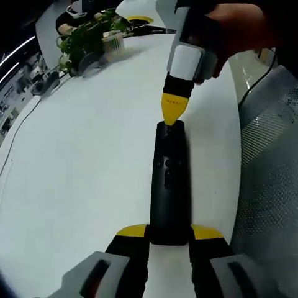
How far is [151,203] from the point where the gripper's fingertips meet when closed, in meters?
0.02

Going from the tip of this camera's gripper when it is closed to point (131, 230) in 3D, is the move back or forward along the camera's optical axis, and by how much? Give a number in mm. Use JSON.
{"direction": "back", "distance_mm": 34}

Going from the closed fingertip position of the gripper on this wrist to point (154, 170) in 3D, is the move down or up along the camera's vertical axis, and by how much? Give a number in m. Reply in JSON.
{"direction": "up", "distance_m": 0.038}

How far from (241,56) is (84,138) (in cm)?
72.8

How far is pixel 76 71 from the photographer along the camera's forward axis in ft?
1.36

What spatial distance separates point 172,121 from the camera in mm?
139

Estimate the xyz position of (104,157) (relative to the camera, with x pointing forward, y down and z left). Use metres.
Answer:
(0.178, 0.011, 0.064)

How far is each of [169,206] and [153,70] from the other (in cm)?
33.9

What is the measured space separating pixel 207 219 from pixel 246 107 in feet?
0.64

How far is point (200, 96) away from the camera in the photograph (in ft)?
0.73

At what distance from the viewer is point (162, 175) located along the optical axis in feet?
0.41

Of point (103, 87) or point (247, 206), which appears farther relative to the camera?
point (103, 87)

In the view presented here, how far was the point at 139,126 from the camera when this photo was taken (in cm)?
19.8

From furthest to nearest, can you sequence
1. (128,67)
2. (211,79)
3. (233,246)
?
(128,67)
(211,79)
(233,246)

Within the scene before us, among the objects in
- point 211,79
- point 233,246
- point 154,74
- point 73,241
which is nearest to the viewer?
point 233,246

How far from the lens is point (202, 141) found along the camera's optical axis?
6.52 inches

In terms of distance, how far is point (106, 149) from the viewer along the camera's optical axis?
0.18 meters

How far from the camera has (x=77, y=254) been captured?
10.8 centimetres

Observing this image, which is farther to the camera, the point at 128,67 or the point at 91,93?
the point at 128,67

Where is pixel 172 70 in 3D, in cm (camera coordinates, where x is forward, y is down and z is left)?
(9.2, -6.4, -1.7)

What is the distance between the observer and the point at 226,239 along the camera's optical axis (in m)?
0.10

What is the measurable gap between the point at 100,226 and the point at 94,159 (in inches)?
3.65

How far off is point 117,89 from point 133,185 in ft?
0.77

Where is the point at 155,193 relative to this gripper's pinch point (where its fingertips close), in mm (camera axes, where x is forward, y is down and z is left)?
(1, -18, 12)

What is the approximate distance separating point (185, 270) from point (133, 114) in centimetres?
23.1

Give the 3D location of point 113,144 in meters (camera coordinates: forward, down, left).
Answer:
(0.188, -0.007, 0.051)
